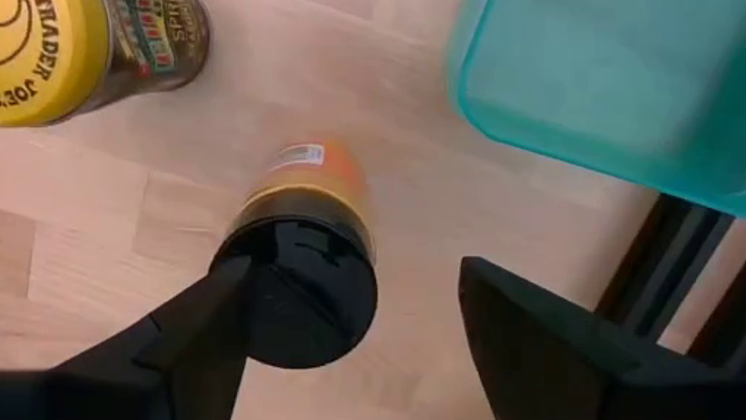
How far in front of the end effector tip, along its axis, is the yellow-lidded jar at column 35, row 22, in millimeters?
Roughly 17 millimeters.
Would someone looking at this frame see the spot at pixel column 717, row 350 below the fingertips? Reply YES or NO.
YES.
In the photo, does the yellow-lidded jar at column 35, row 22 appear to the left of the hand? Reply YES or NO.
YES
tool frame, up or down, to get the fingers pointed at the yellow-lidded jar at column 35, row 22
Up.
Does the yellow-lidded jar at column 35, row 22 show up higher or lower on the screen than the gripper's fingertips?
Higher.
